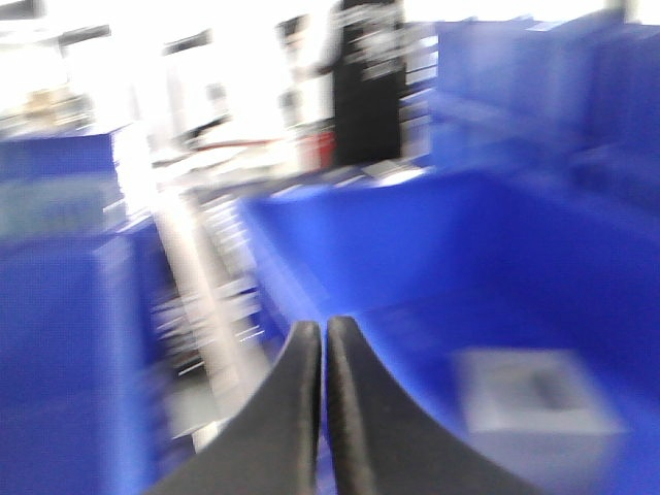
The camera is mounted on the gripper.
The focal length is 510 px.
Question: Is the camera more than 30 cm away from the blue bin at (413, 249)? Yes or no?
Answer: yes

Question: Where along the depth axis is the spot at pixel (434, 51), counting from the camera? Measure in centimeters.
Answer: 101.3 cm

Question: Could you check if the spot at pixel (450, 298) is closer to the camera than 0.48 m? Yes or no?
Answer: no

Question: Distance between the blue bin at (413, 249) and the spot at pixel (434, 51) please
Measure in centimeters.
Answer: 55.2 cm

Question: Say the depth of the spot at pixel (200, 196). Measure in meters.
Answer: 1.048 m

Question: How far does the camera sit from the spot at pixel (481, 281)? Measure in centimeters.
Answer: 67.6 cm

